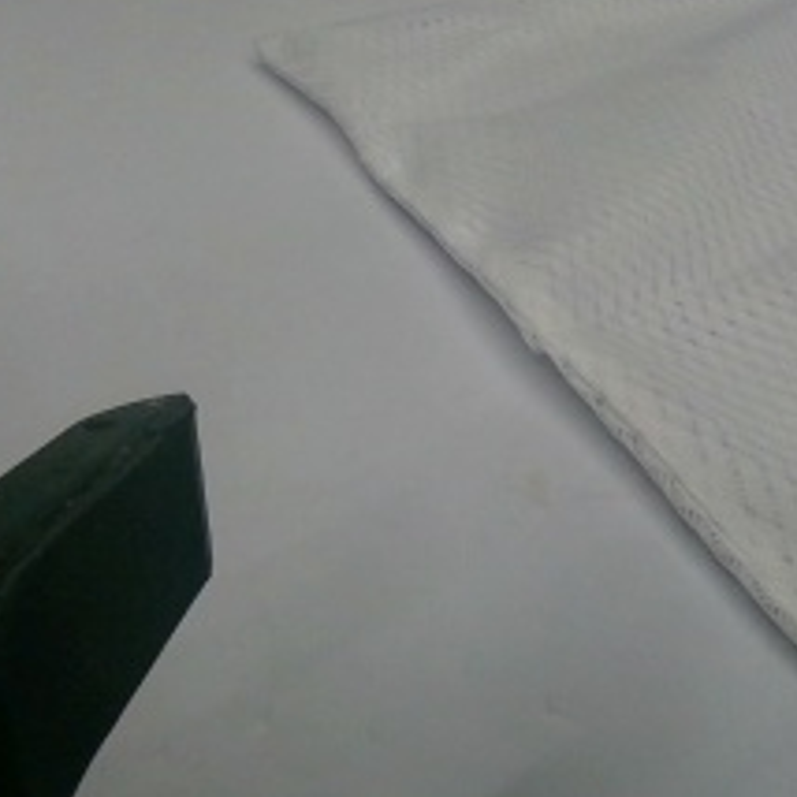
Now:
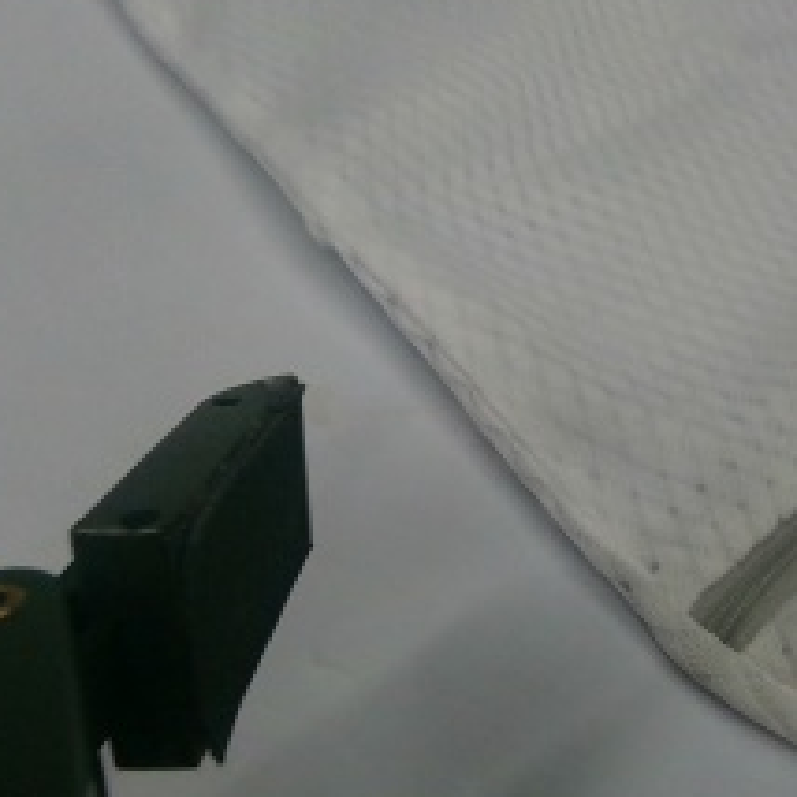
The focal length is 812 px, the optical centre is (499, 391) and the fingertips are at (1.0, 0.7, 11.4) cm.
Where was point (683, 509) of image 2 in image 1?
out of view
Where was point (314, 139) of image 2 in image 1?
[526, 262]
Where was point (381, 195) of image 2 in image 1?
[584, 309]
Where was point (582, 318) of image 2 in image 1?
[767, 417]
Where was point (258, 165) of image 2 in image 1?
[479, 285]
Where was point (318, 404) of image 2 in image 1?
[535, 488]
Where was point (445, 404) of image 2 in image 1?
[647, 491]
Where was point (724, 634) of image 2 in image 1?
out of view
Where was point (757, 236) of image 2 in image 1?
out of view
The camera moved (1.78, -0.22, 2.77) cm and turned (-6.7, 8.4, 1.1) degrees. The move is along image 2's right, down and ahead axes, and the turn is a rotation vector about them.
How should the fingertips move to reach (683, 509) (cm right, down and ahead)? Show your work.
In image 1: out of view, so can't triangulate
Depth: about 15.4 cm
Right of the camera = (x - centre x) * depth / focal length = (683 - 499) * 15.4 / 812 = 3.5 cm
Down from the camera = (y - centre y) * depth / focal length = (509 - 391) * 15.4 / 812 = 2.2 cm
From the fingertips = (right, down, depth) - fingertips = (3.5, 2.2, 15.4) - (1.0, 0.7, 11.4) = (2.5, 1.5, 4.0) cm
Between the fingers? no
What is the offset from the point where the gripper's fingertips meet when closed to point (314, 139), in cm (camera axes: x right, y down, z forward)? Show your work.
In image 1: (526, 262)
Lens distortion: small
With the camera's turn undone = (526, 262) rotated by (6.7, -8.4, -1.1) degrees = (402, 162)
Disparity in x = 402 - 314 = 88 px
Pixels from centre = 402 - 499 = -97 px
Depth = (focal length * move right - pixels from centre * move ahead) / disparity = (812 * 1.78 - (-97) * 2.77) / 88 = (1445.36 - (-268.69)) / 88 = 1714.05 / 88 = 19.5 cm
Right of the camera = (x - centre x) * depth / focal length = (314 - 499) * 19.5 / 812 = -4.4 cm
Down from the camera = (y - centre y) * depth / focal length = (139 - 391) * 19.5 / 812 = -6.1 cm
From the fingertips = (right, down, depth) - fingertips = (-4.4, -6.1, 19.5) - (1.0, 0.7, 11.4) = (-5.4, -6.8, 8.1) cm
Between the fingers? no
